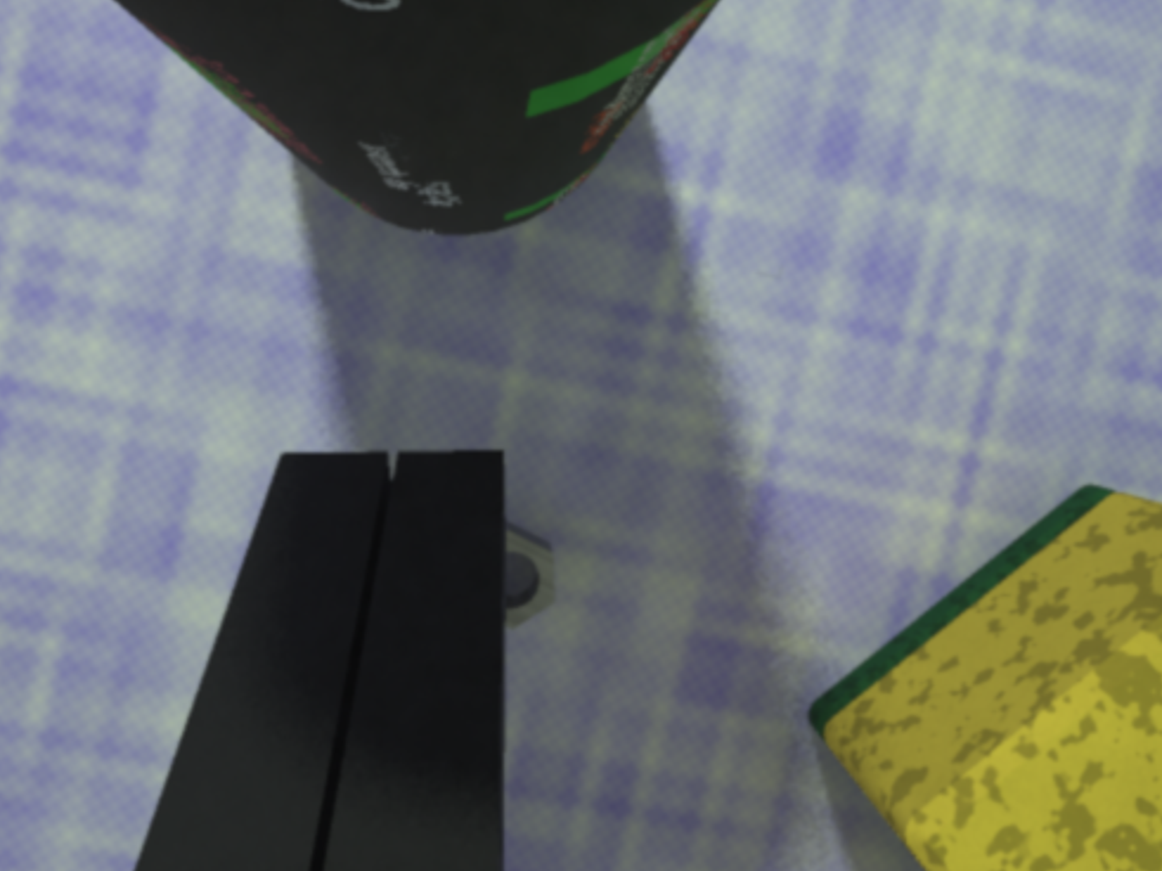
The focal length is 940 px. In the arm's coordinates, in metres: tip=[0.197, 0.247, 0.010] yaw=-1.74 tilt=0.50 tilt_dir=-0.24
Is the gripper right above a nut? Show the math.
Nut: at (540, 581)
Spot straight below the gripper: (419, 452)
Offset right in the picture ≈ 0.018 m
Offset up in the picture ≈ -0.019 m
Picture right, in the arm's axes = (cos(yaw), sin(yaw)) = (cos(-1.74), sin(-1.74)) = (-0.168, -0.986)
Picture up, in the arm's axes = (-sin(yaw), cos(yaw)) = (0.986, -0.168)
Move = offset right · picture right + offset up · picture up = 0.018 · (-0.168, -0.986) + (-0.019) · (0.986, -0.168) = (-0.022, -0.015) m
Goal = tip + move = (0.197, 0.247) + (-0.022, -0.015) = (0.175, 0.232) m
Length of the move = √((-0.022)² + (-0.015)²) = 0.027 m
Lined up (within 0.02 m)? 0.027 ≥ 0.02, so no
